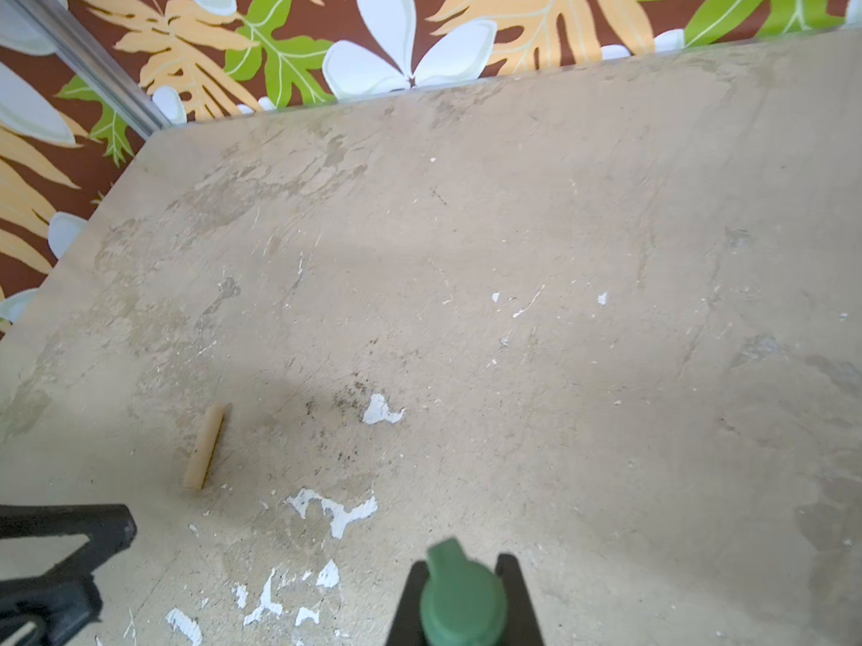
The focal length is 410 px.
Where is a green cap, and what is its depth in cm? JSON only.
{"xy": [463, 595], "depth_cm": 6.2}
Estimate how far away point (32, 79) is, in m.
0.541
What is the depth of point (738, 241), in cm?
25.0
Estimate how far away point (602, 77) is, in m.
0.352
